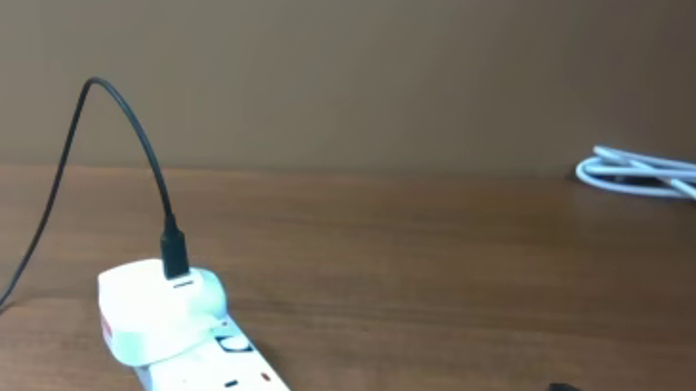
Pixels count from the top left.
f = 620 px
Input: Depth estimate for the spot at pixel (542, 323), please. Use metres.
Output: The distance from the camera to the spot at pixel (542, 323) is 0.45 m.
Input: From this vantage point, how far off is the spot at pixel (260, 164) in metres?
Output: The spot at pixel (260, 164) appears at a camera distance of 0.65 m.
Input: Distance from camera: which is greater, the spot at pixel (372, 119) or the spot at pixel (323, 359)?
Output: In terms of distance to the camera, between the spot at pixel (372, 119) and the spot at pixel (323, 359) the larger belongs to the spot at pixel (372, 119).
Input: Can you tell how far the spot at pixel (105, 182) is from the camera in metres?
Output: The estimated depth of the spot at pixel (105, 182) from the camera is 0.59 m.
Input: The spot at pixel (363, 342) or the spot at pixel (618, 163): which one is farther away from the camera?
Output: Ranking the spot at pixel (363, 342) and the spot at pixel (618, 163) by depth, the farther comes out as the spot at pixel (618, 163).
